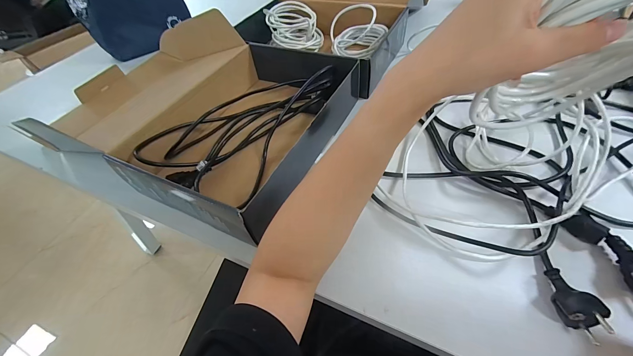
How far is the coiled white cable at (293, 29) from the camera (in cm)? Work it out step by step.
Edges: (263, 10), (322, 45)
Real size ≈ 16.2 cm
Apparent size = √((322 − 263)² + (45 − 10)²) = 69 px
Focal length ≈ 280 px
Depth = focal length × real size / apparent size = 280 × 16.2 / 69 = 65.7 cm
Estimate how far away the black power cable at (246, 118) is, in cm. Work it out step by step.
Edges: (135, 160), (333, 67)
Real size ≈ 36.8 cm
Apparent size = √((333 − 135)² + (160 − 67)²) = 219 px
Depth = focal length × real size / apparent size = 280 × 36.8 / 219 = 47.1 cm
